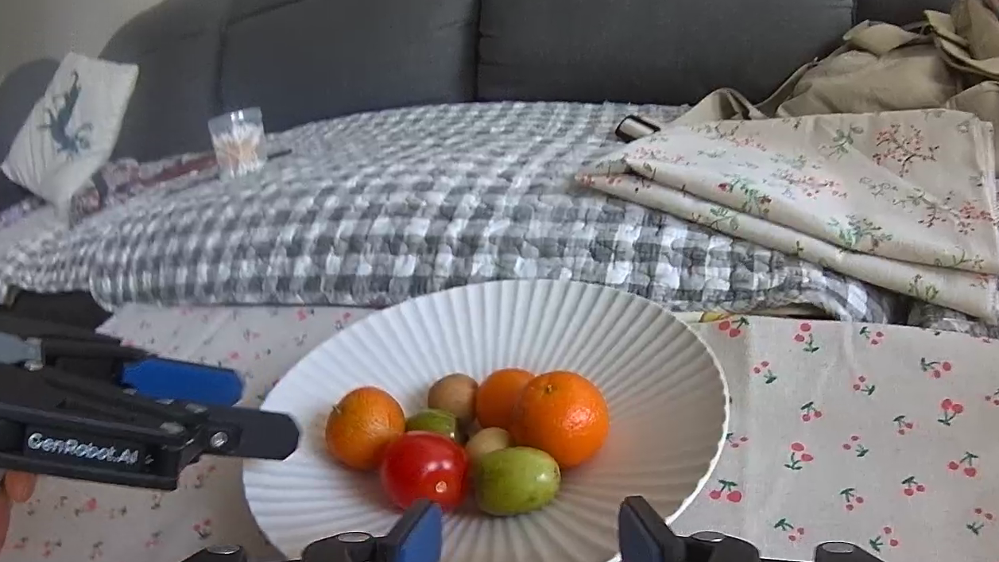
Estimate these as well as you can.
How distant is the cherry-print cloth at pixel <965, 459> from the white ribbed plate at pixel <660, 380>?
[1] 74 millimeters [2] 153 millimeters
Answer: [2] 153 millimeters
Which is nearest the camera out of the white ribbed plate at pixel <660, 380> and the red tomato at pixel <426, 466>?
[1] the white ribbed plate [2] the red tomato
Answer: [2] the red tomato
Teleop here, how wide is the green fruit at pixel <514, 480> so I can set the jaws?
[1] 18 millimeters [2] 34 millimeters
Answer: [2] 34 millimeters
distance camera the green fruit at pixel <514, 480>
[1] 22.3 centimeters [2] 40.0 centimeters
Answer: [1] 22.3 centimeters
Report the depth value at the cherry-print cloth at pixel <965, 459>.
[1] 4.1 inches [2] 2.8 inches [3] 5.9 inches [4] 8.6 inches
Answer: [4] 8.6 inches
